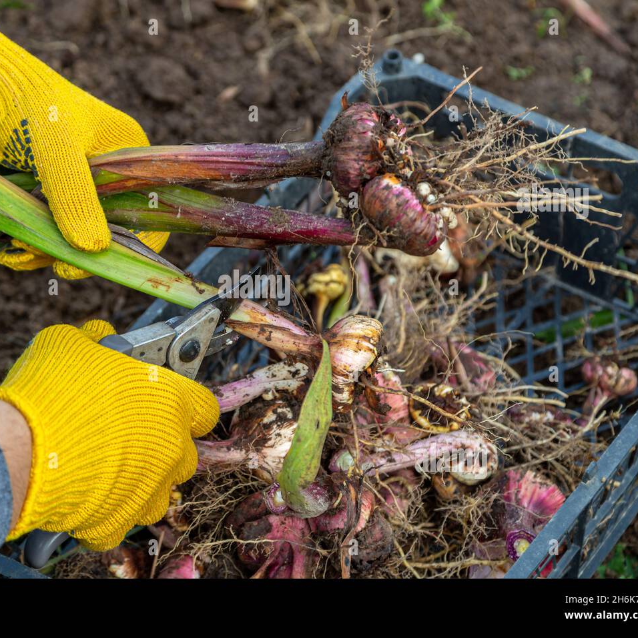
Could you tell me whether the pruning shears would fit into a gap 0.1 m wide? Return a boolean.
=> True
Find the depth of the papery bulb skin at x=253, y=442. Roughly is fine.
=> 0.72 m
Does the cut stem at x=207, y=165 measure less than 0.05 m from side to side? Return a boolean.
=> True
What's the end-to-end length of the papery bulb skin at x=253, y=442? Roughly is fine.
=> 0.06 m
